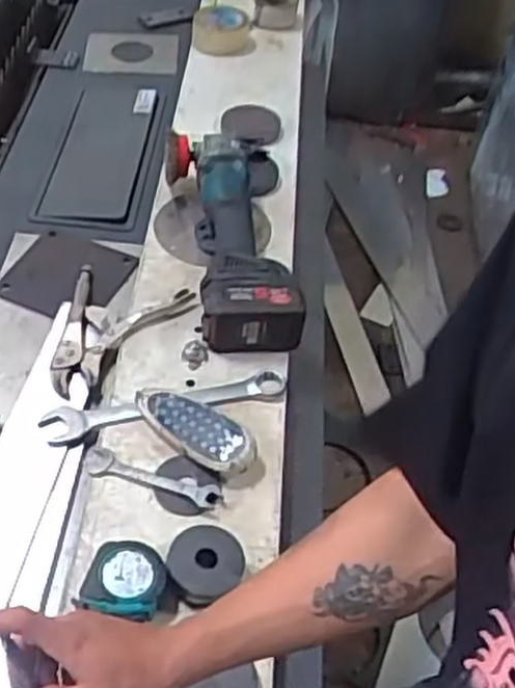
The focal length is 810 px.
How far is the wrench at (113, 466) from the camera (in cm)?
88.0
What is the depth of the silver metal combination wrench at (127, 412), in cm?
95.2
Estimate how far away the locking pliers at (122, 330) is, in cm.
104.6
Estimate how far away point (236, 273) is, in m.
1.046
